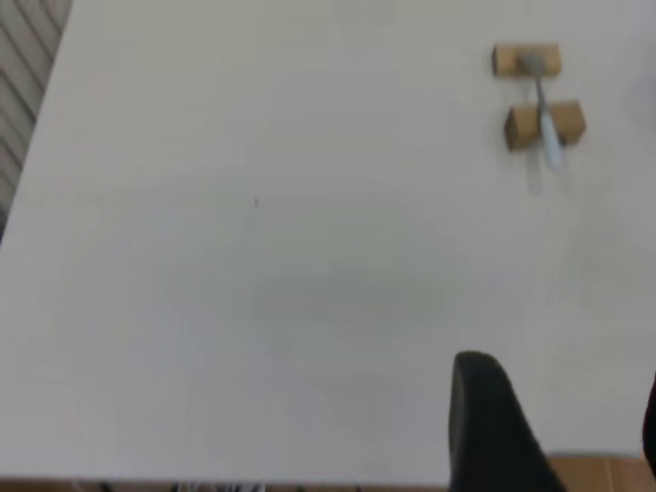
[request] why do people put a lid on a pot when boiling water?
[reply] The lid traps heat so the water boils faster.
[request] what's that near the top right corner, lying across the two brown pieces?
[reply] It's a small utensil that looks like a spoon.
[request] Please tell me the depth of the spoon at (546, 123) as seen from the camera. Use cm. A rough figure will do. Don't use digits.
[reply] Fifty-six centimetres
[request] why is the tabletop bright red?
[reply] It isn't red, it's white.
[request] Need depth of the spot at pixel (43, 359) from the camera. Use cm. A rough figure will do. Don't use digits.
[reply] Fifty centimetres
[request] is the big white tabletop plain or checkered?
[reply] Plain
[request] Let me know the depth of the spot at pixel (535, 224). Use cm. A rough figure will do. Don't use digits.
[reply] Fifty-five centimetres
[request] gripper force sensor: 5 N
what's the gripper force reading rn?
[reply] It reads 5 N.
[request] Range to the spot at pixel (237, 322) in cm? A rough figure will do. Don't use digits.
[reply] Fifty-one centimetres
